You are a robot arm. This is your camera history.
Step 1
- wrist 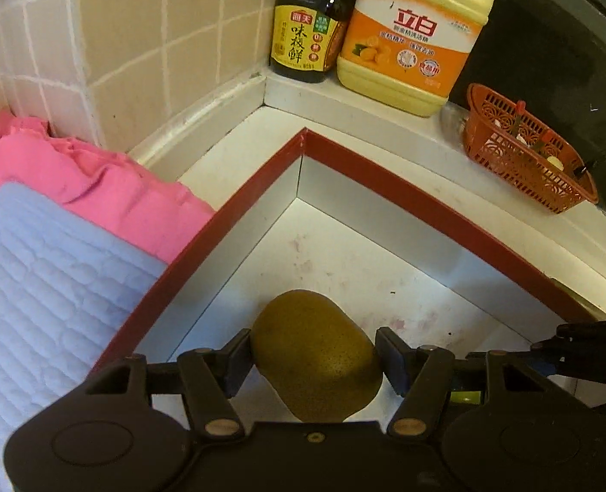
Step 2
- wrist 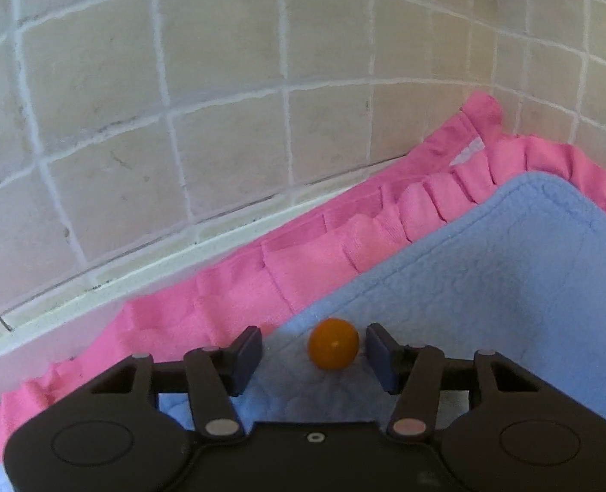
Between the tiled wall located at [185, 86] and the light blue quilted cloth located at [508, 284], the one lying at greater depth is the light blue quilted cloth.
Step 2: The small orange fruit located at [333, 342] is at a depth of 137 millimetres.
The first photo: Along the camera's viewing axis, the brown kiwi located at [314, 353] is 113 millimetres out.
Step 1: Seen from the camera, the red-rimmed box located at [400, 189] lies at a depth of 174 millimetres.
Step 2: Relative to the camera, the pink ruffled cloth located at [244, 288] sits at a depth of 188 millimetres.
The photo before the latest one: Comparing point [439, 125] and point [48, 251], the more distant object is point [439, 125].
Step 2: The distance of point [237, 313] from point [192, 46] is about 149 millimetres.
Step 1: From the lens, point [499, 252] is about 161 millimetres away.
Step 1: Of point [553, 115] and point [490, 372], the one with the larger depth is point [553, 115].
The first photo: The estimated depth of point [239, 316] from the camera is 186 millimetres.
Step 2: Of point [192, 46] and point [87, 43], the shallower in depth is point [87, 43].
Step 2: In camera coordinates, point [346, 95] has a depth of 208 millimetres.
